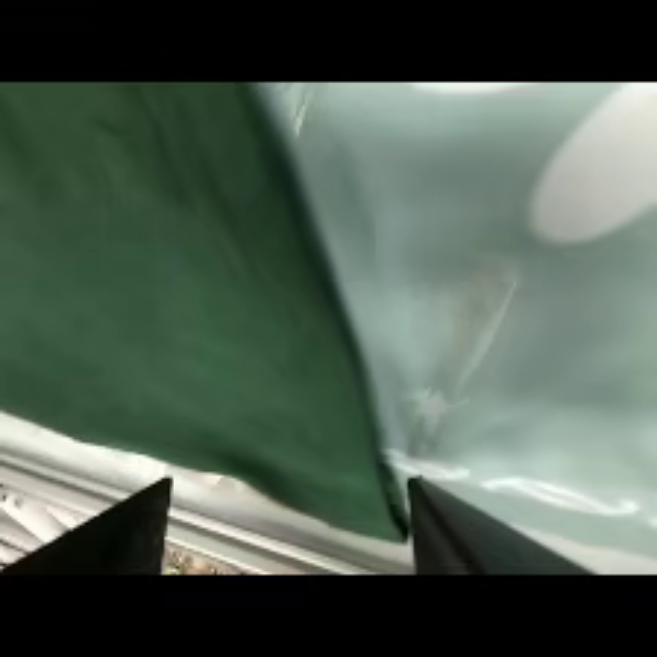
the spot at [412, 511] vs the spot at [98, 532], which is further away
The spot at [412, 511]

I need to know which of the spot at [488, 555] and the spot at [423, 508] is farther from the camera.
The spot at [423, 508]

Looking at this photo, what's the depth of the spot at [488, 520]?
159 mm

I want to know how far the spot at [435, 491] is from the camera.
180 mm

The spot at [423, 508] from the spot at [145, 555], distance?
73 mm

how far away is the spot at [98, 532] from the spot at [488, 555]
85 mm

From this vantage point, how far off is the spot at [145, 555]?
166 mm

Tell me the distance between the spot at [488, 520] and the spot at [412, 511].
34 mm

